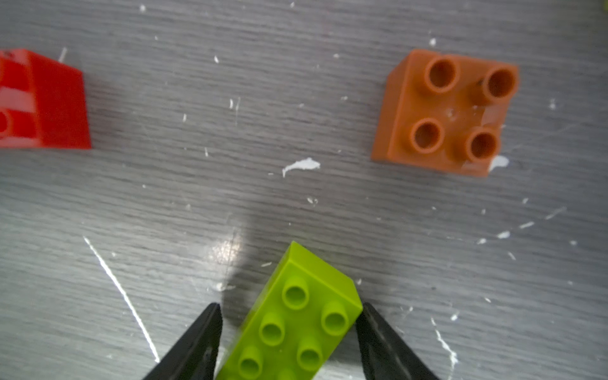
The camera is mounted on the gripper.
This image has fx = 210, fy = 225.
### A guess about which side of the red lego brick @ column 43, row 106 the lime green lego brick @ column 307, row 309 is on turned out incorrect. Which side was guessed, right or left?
Left.

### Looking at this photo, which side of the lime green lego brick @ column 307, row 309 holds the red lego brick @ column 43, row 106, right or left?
Left.

